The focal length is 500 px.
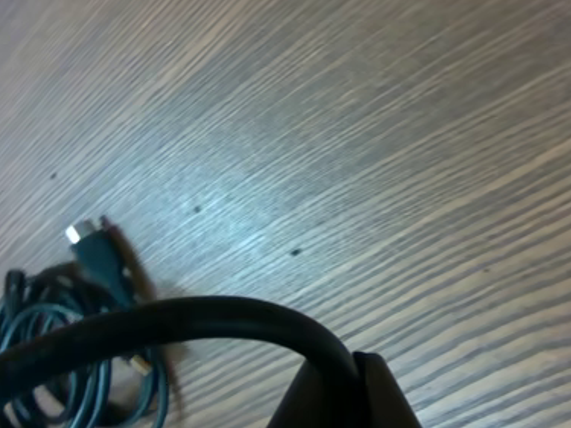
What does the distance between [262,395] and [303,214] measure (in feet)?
0.341

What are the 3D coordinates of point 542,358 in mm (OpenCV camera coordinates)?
(106, 60, 194)

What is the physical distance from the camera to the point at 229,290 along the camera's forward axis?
0.265 m

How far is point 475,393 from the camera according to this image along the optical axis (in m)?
0.211

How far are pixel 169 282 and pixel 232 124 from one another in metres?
0.098

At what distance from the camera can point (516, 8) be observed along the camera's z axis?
174 mm

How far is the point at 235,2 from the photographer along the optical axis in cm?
23.1

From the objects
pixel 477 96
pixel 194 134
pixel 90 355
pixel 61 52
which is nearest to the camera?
pixel 90 355

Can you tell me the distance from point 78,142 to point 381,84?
184 mm

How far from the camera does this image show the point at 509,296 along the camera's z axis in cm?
19.6

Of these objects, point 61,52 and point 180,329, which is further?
point 61,52

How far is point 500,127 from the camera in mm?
185

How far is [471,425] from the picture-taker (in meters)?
0.215

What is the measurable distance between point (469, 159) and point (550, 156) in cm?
3.1

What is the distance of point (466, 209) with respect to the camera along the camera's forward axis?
19.8cm

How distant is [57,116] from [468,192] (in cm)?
23.7

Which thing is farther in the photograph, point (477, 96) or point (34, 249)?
point (34, 249)

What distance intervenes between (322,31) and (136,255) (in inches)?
6.45

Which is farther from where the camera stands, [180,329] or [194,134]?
[194,134]

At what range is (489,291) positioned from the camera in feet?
0.655

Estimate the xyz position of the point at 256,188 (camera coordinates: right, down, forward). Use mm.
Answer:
(-13, -13, 245)

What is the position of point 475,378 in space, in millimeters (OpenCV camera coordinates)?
(83, 72, 210)

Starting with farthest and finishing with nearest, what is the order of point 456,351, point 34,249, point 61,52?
point 34,249 → point 61,52 → point 456,351
